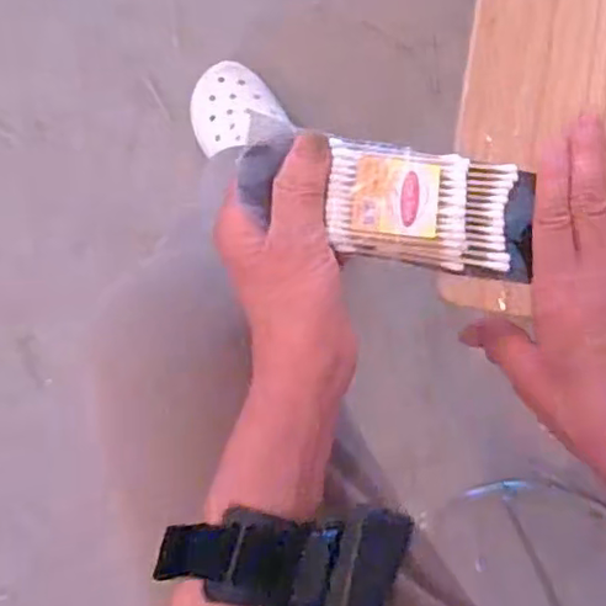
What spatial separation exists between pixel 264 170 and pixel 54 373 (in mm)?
773

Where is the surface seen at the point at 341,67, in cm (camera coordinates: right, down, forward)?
(5.2, -30.7, 92.0)

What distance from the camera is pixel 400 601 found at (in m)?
0.42

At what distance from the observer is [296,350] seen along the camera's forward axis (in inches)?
13.89

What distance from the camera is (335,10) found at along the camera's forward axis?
3.096ft

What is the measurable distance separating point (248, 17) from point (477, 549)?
0.73 metres

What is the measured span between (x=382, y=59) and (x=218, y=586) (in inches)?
28.92

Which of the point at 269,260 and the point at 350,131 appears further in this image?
the point at 350,131

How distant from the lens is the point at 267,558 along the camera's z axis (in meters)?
0.33

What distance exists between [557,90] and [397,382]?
1.950 ft

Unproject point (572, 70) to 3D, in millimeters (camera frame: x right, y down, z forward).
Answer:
(150, -130, 374)

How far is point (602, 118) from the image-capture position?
0.36m

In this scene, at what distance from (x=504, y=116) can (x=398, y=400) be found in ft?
1.94

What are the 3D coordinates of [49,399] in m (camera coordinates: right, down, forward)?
(-0.326, 0.122, 1.084)

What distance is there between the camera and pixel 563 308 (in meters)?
0.35

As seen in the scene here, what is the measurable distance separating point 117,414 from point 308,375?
755 mm

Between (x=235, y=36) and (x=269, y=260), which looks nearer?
(x=269, y=260)

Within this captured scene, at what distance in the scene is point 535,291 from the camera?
367mm

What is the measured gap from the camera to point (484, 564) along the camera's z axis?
2.871 ft

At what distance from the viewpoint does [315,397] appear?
35.3cm
